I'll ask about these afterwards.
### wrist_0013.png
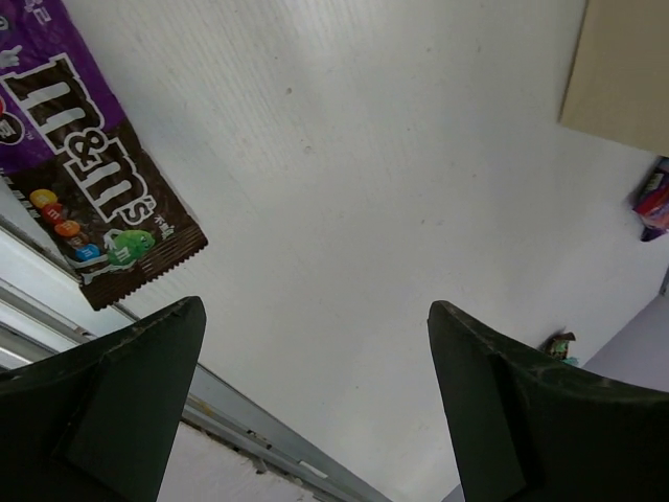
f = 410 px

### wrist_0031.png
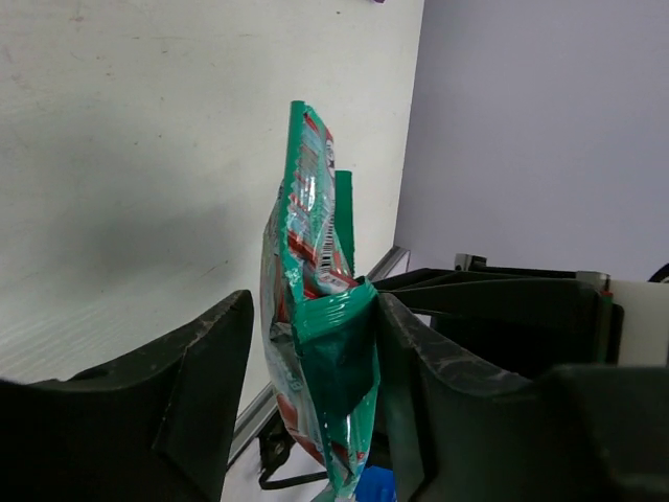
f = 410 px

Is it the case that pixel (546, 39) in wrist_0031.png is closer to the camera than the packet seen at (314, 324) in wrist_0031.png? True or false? false
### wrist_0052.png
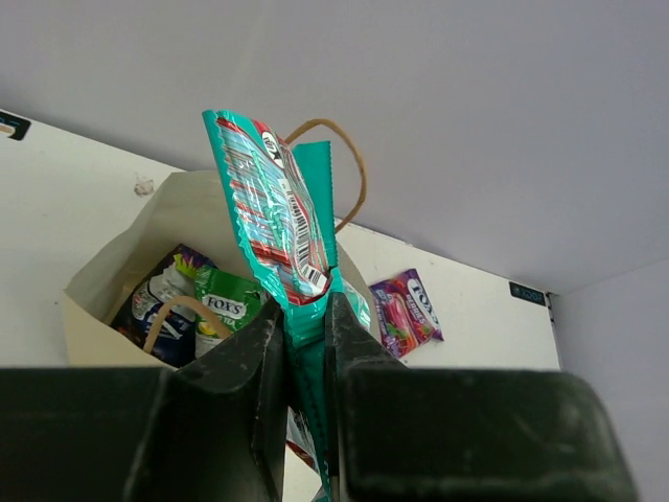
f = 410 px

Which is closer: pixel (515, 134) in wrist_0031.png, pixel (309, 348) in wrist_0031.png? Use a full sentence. Comparing pixel (515, 134) in wrist_0031.png and pixel (309, 348) in wrist_0031.png, the smaller distance from the camera belongs to pixel (309, 348) in wrist_0031.png.
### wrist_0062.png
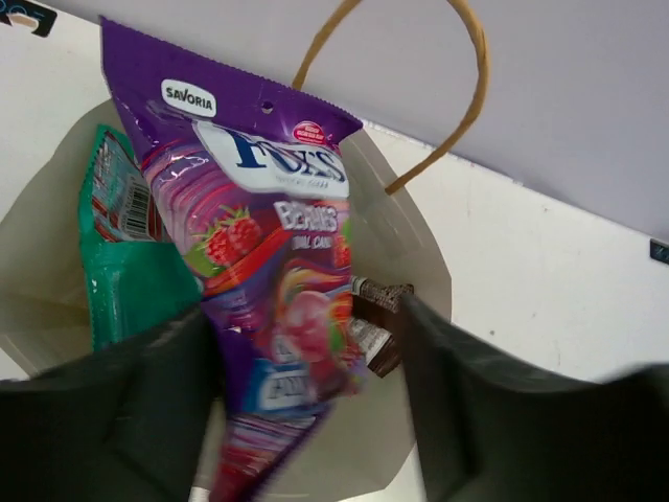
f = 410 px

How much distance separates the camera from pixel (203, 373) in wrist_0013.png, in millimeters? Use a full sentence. The z-distance from the camera to pixel (203, 373) in wrist_0013.png is 279 millimeters.
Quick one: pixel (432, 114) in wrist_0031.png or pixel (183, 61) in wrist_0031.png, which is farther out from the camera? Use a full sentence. Depth comparison of pixel (183, 61) in wrist_0031.png and pixel (432, 114) in wrist_0031.png: the farther is pixel (432, 114) in wrist_0031.png.
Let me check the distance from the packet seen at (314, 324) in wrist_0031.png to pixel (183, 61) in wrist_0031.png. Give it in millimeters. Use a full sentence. Going straight from the packet seen at (314, 324) in wrist_0031.png to pixel (183, 61) in wrist_0031.png covers 154 millimeters.
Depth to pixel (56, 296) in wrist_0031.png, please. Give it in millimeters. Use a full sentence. The estimated depth of pixel (56, 296) in wrist_0031.png from the camera is 177 millimeters.
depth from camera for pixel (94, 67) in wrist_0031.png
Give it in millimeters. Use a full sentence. The z-distance from the camera to pixel (94, 67) in wrist_0031.png is 162 millimeters.
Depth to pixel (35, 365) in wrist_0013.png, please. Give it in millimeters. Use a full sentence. The depth of pixel (35, 365) in wrist_0013.png is 82 millimeters.
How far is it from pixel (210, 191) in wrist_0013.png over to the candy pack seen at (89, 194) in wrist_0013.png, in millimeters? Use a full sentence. A string stretched from pixel (210, 191) in wrist_0013.png to the candy pack seen at (89, 194) in wrist_0013.png would measure 60 millimeters.
